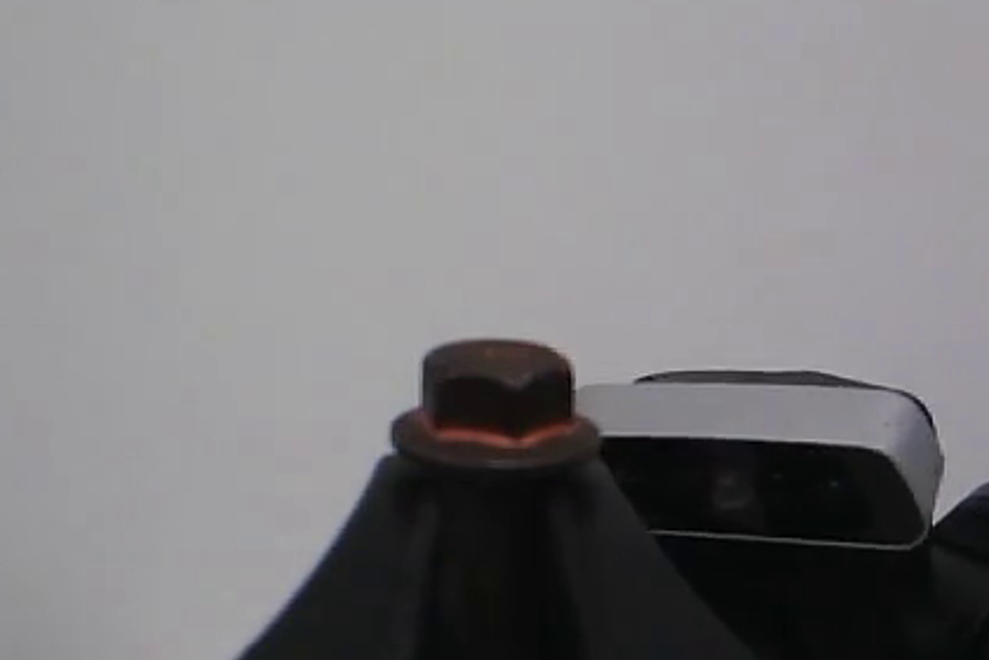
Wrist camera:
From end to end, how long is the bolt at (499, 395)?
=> 0.6 inches.
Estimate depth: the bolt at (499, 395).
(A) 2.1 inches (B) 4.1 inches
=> (B)
